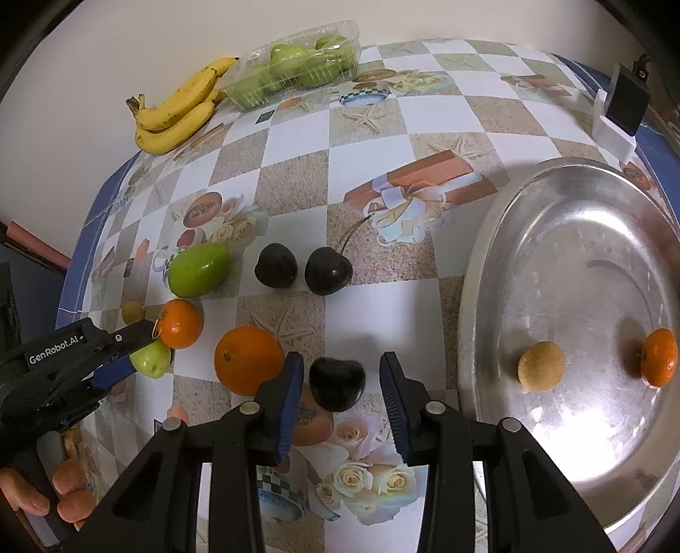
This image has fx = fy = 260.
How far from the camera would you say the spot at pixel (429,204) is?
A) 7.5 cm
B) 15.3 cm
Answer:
B
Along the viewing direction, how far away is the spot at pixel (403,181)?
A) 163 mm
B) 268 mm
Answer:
A
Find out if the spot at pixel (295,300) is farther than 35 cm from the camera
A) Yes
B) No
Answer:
B
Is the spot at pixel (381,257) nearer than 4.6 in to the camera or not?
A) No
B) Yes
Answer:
A
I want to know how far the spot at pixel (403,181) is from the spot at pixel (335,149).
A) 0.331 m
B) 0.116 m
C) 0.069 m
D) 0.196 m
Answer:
C
